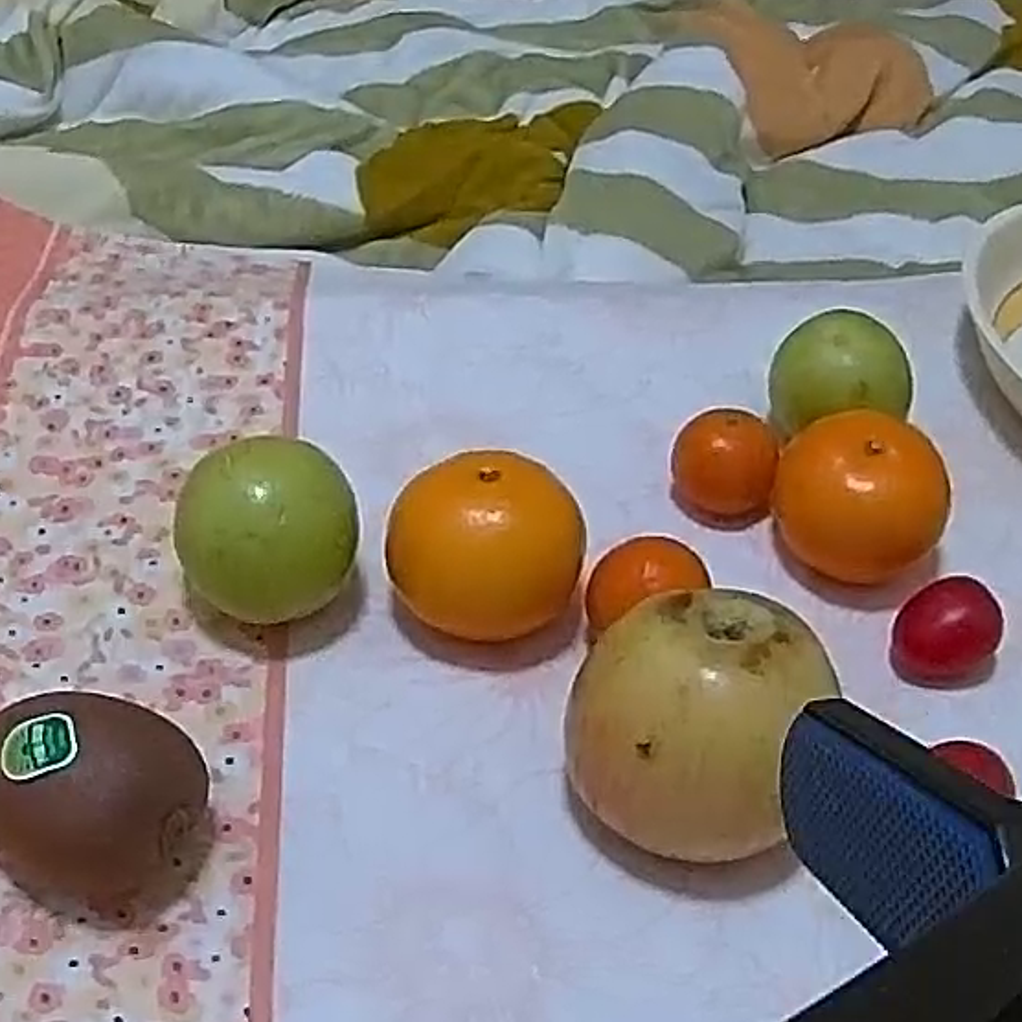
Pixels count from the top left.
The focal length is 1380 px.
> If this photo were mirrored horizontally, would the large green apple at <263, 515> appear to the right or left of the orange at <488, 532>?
right
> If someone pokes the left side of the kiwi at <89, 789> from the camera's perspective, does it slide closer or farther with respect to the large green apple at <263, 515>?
closer
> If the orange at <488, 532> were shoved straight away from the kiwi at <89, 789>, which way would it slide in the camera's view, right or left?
right
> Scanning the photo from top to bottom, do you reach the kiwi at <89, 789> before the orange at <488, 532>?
no
